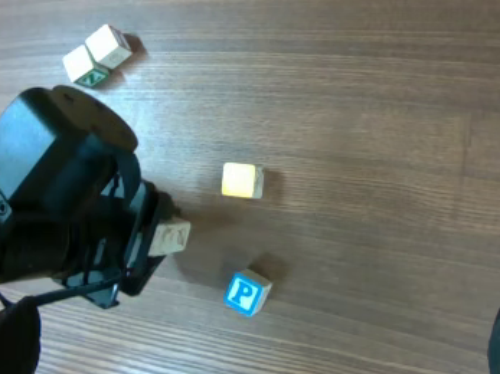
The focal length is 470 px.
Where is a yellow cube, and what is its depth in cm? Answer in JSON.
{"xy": [242, 177], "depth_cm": 42.4}
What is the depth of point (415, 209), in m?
0.407
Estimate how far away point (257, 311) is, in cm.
42.1
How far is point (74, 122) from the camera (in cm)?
24.3
